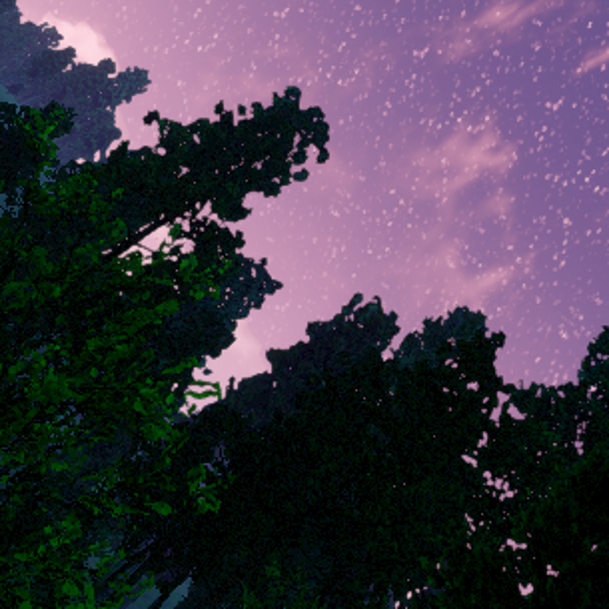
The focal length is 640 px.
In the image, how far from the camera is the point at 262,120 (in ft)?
250

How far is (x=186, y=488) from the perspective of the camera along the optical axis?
59.8 m

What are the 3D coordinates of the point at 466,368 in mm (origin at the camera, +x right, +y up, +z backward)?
(15110, -5632, -57959)

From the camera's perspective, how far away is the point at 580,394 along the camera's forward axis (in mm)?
58257

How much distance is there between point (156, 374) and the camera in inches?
2750

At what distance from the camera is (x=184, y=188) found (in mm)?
66023

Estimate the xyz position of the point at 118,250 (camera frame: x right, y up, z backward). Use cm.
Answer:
(-1821, 582, -6684)

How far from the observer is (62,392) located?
962 cm

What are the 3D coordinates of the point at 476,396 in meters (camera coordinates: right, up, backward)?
(15.47, -7.89, -56.07)

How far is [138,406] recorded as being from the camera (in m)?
11.6

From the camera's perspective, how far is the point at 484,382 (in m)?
59.1

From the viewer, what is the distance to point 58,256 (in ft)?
257
